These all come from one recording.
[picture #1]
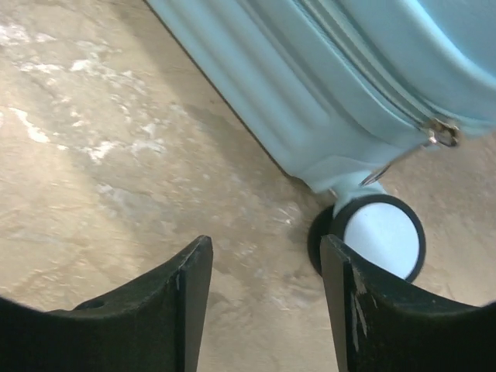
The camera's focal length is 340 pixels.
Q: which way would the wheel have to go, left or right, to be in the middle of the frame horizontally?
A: left
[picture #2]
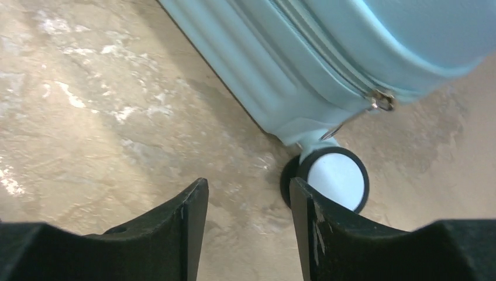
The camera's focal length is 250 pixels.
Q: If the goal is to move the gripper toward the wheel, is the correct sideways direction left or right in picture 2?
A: right
